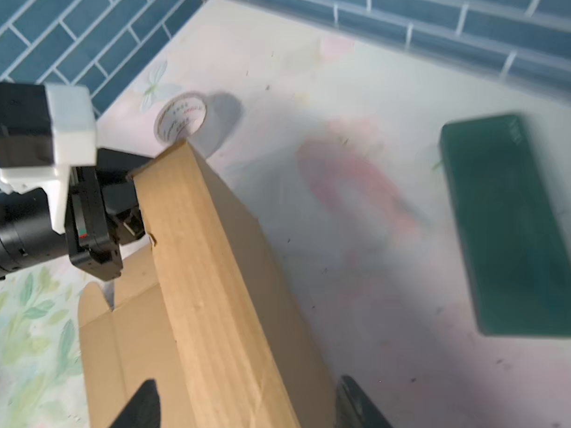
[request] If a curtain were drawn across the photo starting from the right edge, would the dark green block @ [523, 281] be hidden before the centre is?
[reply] yes
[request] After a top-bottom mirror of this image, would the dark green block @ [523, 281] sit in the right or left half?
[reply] right
